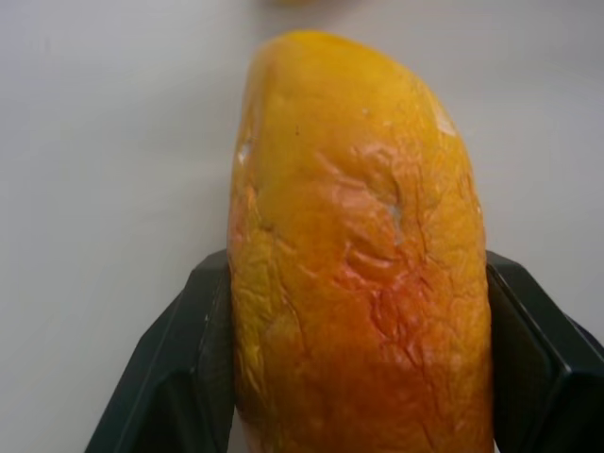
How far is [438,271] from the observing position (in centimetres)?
6.0

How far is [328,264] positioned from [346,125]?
0.024 m

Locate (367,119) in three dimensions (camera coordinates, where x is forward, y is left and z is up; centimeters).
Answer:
(6.3, -1.1, 1.8)

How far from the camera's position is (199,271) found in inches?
2.93

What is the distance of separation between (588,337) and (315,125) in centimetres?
5.6

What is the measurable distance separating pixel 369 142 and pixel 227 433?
0.185 ft

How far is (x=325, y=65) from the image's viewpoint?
67 millimetres

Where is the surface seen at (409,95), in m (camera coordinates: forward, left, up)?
(0.067, -0.019, 0.024)

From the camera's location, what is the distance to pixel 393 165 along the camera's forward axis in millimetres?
62

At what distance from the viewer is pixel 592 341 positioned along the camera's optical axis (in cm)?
5.8

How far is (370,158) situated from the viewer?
0.062 m

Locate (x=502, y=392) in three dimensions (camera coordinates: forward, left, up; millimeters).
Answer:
(65, -36, -29)

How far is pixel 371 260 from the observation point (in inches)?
2.37

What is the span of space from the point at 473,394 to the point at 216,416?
4.2cm

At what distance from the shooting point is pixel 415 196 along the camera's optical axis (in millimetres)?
62

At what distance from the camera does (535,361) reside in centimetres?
5.8

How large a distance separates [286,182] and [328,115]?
1.4cm

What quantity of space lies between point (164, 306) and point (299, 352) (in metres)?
0.043
